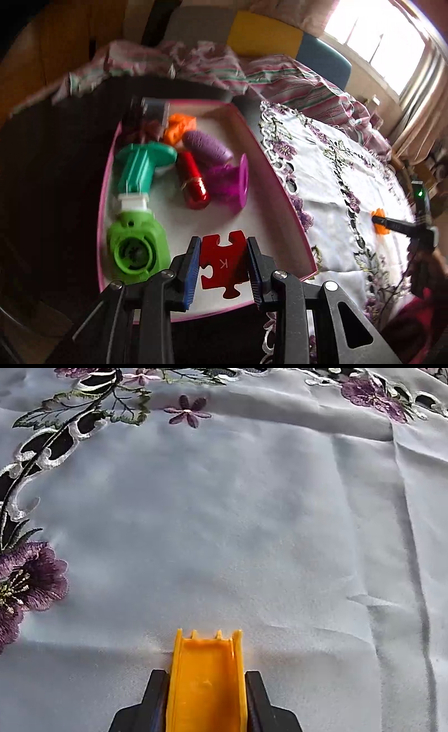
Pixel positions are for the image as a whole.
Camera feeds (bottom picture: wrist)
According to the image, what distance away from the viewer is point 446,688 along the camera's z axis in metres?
0.123

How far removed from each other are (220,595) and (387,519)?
0.103 meters

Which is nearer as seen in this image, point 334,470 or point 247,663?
point 247,663

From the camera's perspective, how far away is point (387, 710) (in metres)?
0.118

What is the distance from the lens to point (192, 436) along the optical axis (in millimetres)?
188

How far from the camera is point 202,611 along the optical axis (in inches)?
5.29

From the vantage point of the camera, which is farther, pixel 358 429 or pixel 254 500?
pixel 358 429

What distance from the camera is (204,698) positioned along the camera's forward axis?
0.333 ft

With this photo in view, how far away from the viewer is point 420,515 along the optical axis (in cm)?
17.6

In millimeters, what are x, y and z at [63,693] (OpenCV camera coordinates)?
(-61, 54, 110)

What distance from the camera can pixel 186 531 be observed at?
154 millimetres

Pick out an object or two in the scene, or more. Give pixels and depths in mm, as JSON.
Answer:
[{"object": "orange channel", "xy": [204, 729], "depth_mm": 95}, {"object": "cloth", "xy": [268, 515], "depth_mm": 163}]

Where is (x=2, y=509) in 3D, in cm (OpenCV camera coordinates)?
(-11.5, -2.5, 15.0)

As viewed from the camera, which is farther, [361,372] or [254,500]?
[361,372]

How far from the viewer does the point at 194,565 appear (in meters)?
0.145

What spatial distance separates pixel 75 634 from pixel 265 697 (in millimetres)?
78

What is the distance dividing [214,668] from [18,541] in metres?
0.111

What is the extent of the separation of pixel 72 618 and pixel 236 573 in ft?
0.237
